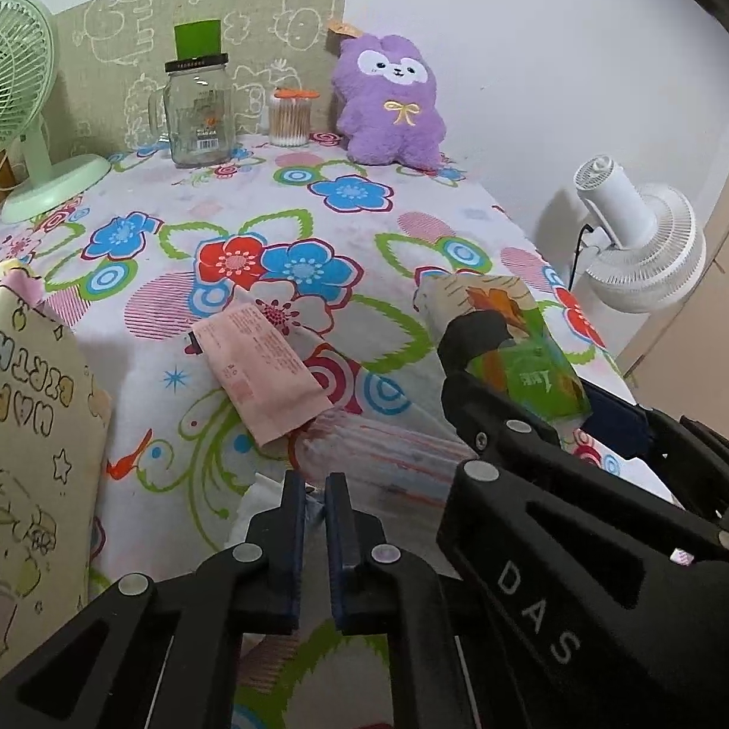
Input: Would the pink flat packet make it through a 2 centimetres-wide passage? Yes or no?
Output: No
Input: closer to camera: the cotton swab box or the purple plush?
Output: The purple plush
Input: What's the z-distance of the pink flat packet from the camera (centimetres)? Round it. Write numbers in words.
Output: Seventeen centimetres
